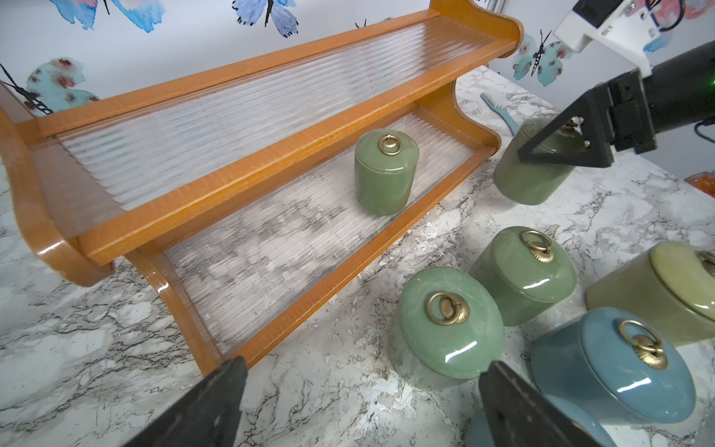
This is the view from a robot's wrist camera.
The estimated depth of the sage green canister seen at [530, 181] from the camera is 29 centimeters.
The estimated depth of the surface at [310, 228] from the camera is 33 centimeters.
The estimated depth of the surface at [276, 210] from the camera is 34 centimeters.
